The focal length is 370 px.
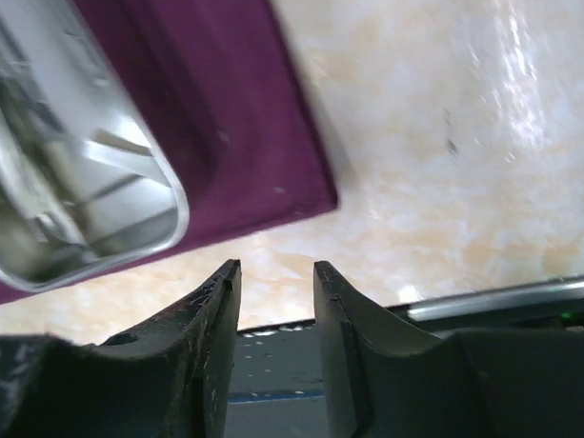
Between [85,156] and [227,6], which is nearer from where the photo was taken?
[227,6]

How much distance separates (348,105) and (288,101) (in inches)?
1.14

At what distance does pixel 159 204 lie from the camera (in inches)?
8.71

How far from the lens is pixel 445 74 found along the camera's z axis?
0.163 m

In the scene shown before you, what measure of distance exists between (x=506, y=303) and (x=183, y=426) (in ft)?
0.642

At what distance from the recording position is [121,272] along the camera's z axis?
0.873ft

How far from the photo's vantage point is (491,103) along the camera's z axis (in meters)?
0.163

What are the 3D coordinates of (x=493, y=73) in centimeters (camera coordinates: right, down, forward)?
(8.5, -6.2, 15.8)

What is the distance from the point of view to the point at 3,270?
239mm

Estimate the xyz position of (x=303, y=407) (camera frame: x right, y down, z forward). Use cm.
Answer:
(0.8, 14.1, 27.8)

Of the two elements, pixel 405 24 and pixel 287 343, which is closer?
pixel 405 24

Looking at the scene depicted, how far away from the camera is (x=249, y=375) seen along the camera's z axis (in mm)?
282

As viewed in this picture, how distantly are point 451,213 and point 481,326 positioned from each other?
0.225 ft

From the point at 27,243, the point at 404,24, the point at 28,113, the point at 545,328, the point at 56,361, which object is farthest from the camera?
the point at 27,243

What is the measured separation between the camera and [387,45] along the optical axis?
0.534 feet

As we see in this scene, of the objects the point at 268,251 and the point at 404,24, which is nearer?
the point at 404,24

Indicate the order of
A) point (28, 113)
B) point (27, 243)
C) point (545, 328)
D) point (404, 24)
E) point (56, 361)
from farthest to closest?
point (27, 243)
point (28, 113)
point (545, 328)
point (404, 24)
point (56, 361)

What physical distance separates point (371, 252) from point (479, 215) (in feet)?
0.193

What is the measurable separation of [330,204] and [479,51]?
0.315 ft

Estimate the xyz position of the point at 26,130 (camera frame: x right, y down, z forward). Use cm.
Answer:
(-16.2, -5.4, 22.4)

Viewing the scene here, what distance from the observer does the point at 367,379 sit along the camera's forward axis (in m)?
0.065

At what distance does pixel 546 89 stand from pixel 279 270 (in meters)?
0.162

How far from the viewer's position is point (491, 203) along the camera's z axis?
183 millimetres
